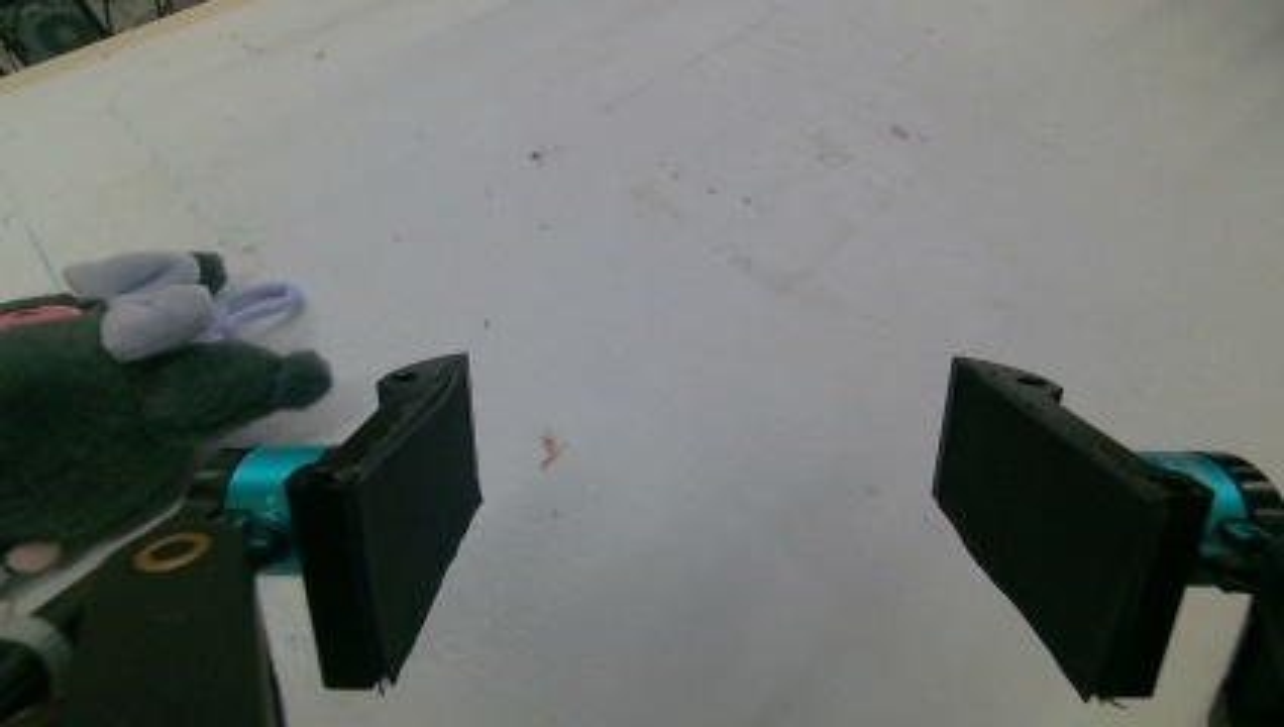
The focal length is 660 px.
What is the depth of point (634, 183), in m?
0.251
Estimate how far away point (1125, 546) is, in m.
0.067
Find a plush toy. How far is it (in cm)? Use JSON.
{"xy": [131, 374], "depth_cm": 15.5}
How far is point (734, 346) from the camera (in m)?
0.202
